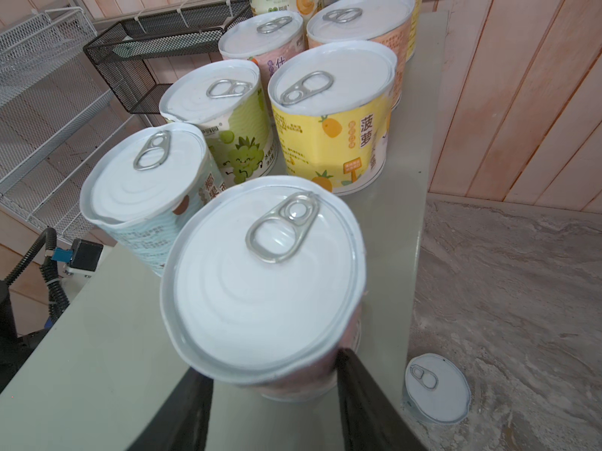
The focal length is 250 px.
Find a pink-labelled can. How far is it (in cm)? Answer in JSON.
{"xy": [264, 279], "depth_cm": 8.2}
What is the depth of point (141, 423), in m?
0.13
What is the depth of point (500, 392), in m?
0.36
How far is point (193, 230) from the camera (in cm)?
10.4
